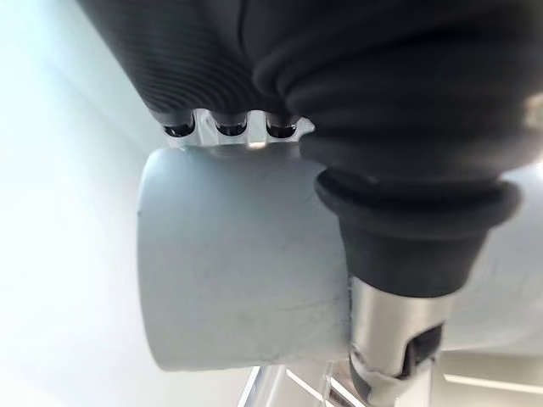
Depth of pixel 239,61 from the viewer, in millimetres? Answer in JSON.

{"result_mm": 71}

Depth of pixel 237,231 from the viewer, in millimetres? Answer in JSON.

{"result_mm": 83}

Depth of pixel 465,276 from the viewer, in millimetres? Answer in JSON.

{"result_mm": 68}

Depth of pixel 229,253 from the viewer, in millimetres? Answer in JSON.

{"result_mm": 82}

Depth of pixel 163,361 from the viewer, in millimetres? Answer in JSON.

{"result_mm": 89}

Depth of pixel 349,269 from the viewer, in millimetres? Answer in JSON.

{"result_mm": 75}

